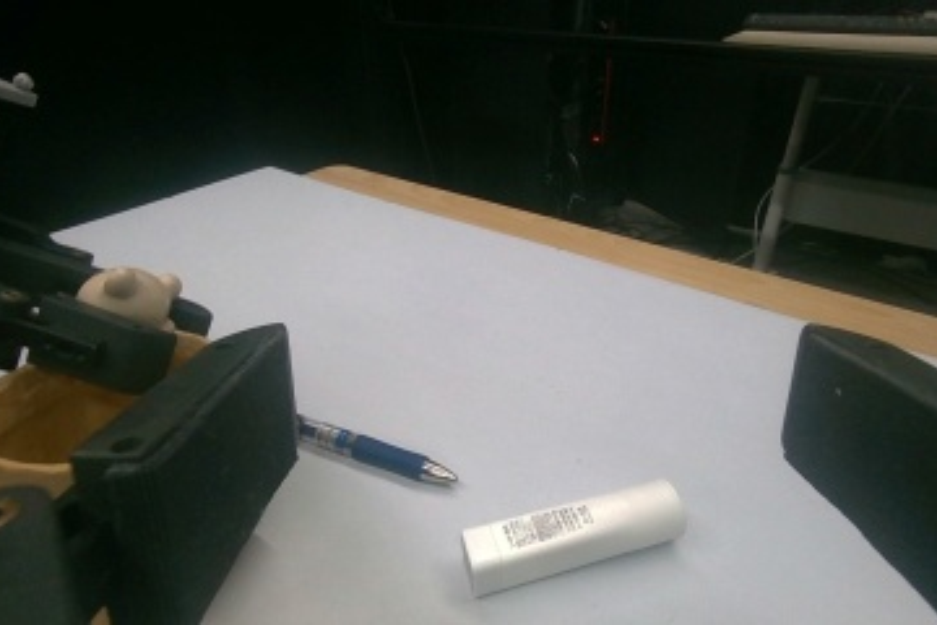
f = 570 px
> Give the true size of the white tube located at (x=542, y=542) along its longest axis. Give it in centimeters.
8.9 cm
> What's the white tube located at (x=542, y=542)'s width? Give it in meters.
0.022 m
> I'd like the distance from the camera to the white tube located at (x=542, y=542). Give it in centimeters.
21.6 cm
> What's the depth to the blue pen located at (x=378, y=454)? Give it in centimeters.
27.1 cm
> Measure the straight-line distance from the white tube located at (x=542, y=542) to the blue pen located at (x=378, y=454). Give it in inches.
3.7 in
